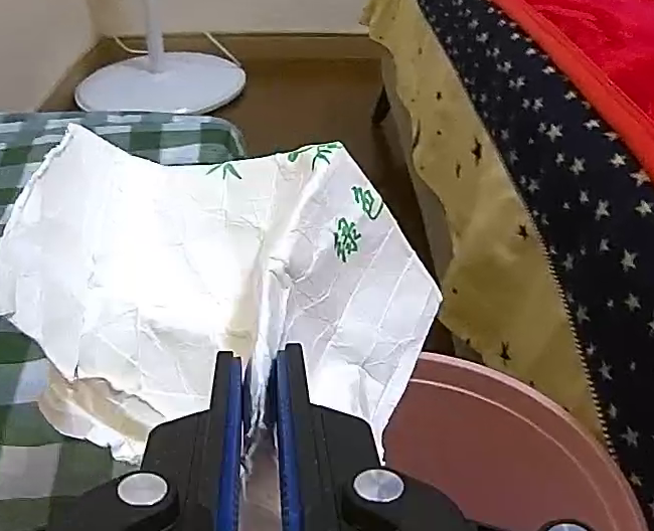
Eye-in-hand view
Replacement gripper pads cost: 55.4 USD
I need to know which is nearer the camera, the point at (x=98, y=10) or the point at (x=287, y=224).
That would be the point at (x=287, y=224).
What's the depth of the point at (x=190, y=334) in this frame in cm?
13.5cm.
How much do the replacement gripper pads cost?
The replacement gripper pads cost 55.4 USD.
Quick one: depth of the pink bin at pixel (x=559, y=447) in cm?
Somewhere near 30.6cm.
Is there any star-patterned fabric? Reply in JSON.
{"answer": true}
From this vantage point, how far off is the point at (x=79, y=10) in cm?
The camera is 134.3cm from the point at (x=79, y=10).
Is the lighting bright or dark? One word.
Bright
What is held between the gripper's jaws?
Crumpled white paper
